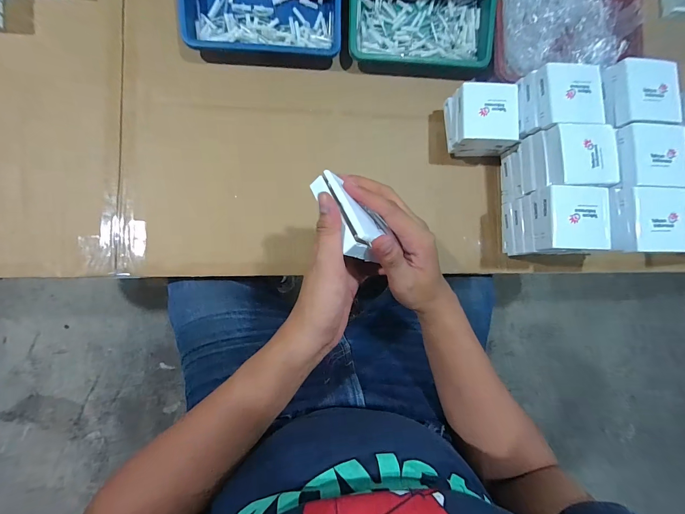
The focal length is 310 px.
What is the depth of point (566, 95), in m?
0.418
